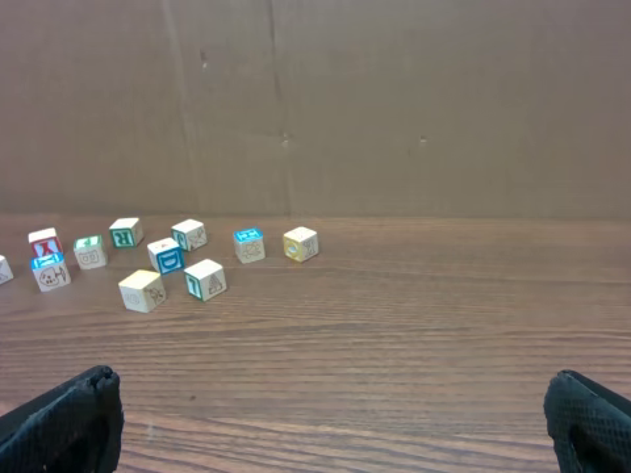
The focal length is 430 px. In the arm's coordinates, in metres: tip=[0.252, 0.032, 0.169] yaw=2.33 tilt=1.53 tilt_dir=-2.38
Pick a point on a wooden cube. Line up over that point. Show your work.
Wooden cube: pixel (141, 287)
Where the gripper would land: below the image
Error right in the image ≈ -0.212 m
Error up in the image ≈ 0.289 m
Image right, in the arm's axes = (cos(yaw), sin(yaw)) = (cos(2.33), sin(2.33)) = (-0.688, 0.725)
Image up, in the arm's axes = (-sin(yaw), cos(yaw)) = (-0.725, -0.688)
Move = error right × image right + error up × image up = -0.212 × (-0.688, 0.725) + 0.289 × (-0.725, -0.688) = (-0.064, -0.353) m
Goal = tip + move = (0.252, 0.032) + (-0.064, -0.353) = (0.188, -0.321) m
Length of the move = √((-0.064)² + (-0.353)²) = 0.359 m
Already lined up (within 0.02 m)? 0.359 ≥ 0.02, so no
